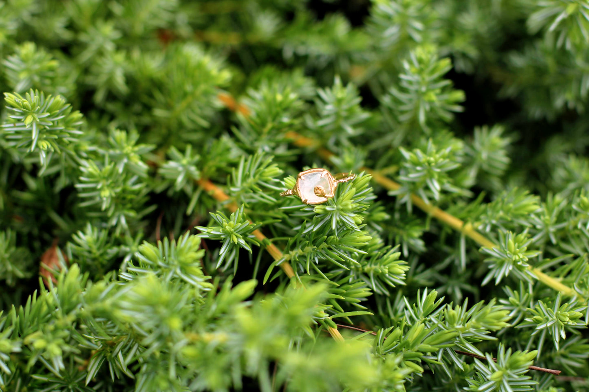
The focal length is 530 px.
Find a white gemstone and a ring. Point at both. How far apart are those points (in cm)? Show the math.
White gemstone: pixel (311, 185), depth ≈ 12.8 cm
Ring: pixel (317, 185), depth ≈ 12.7 cm
Difference in the image plane ≈ 0.1 cm
Depth difference = 12.8 - 12.7 = 0.1 cm
Distance = √(difference in the image plane² + depth difference²) = √(0.1² + 0.1²) = 0.1 cm
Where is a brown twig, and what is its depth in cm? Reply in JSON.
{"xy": [261, 238], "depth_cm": 13.6}
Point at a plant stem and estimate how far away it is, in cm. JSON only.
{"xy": [415, 199], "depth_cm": 15.5}
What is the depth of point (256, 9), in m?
0.198
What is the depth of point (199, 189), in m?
0.150
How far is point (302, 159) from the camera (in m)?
0.175
